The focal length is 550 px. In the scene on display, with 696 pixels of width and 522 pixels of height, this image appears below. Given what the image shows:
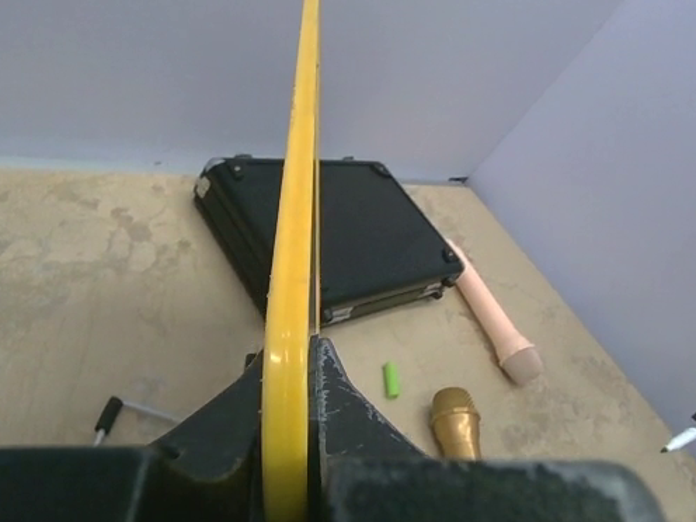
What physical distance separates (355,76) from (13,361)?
49.8 centimetres

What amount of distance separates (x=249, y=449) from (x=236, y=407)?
0.016 m

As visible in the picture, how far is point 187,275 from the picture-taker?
1.733 ft

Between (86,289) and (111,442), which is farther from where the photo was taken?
(86,289)

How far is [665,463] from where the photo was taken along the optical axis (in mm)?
783

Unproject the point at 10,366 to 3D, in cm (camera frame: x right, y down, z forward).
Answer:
(-24.1, 7.6, 38.1)

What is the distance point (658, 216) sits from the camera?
0.886 metres

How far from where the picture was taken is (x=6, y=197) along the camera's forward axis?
473mm

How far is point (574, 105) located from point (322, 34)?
22.19 inches

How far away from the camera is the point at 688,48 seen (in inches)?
33.22

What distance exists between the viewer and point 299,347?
89 millimetres

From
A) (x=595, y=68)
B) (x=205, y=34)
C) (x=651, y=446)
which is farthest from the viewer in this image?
(x=595, y=68)

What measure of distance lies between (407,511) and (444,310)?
0.712 meters

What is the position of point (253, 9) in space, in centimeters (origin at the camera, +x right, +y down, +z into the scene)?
(-9.4, -24.8, 53.1)

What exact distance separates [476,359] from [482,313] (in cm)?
7.2

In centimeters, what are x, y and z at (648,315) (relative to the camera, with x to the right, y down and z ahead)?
(49.2, 8.8, 90.2)

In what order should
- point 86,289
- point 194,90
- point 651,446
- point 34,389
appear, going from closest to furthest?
point 34,389, point 86,289, point 194,90, point 651,446

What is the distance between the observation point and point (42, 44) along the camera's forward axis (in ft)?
1.466

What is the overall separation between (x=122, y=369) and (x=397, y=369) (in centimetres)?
29.5

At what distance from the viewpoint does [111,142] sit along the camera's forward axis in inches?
22.22

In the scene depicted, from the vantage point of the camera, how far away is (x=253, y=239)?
1.763 feet

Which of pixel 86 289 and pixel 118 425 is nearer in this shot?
pixel 118 425

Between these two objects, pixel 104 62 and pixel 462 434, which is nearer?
pixel 104 62
